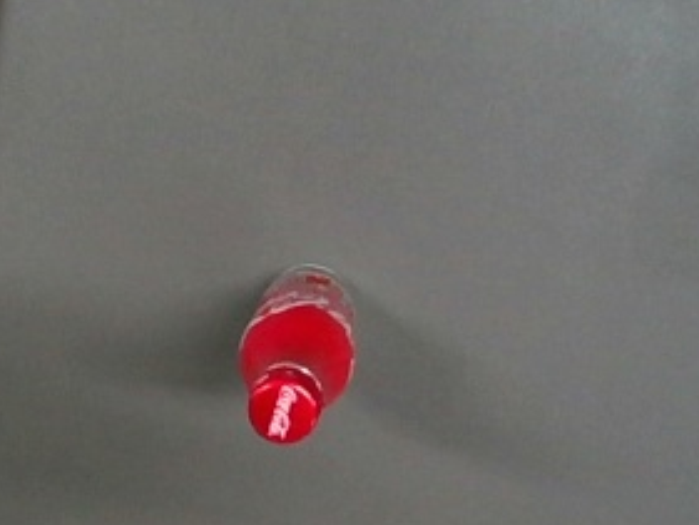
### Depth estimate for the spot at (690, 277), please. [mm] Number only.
543

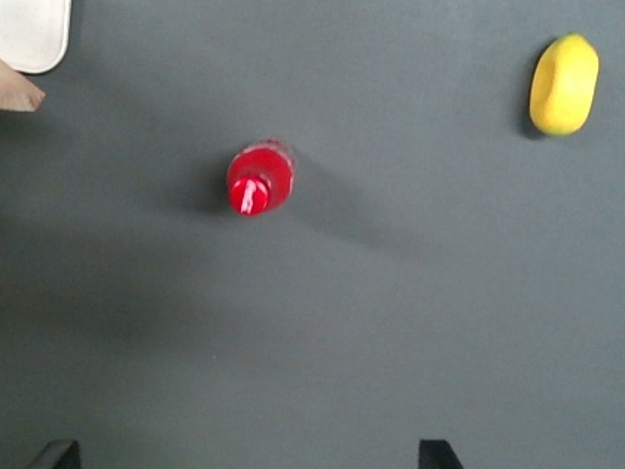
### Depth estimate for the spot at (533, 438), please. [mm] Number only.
639

